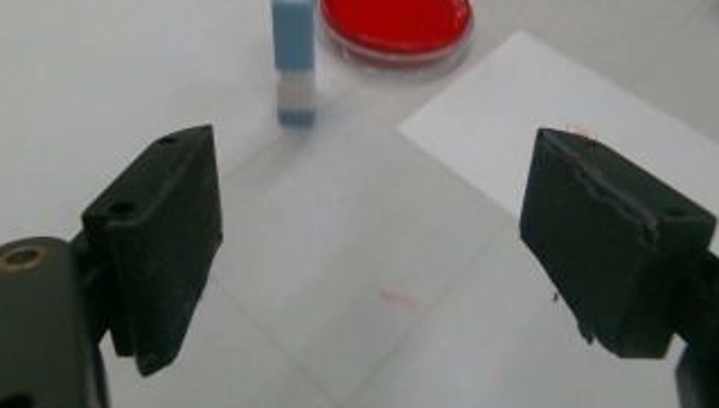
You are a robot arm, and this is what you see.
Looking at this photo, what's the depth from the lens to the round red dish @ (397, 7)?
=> Maybe 9.7 inches.
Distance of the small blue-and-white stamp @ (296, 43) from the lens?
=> 7.0 inches.
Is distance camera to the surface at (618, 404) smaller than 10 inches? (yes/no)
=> yes
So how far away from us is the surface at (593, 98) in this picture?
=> Roughly 9.5 inches.
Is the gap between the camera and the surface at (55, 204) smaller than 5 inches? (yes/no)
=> no
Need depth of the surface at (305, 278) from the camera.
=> 6.7 inches from the camera.
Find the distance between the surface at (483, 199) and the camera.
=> That's 7.8 inches.
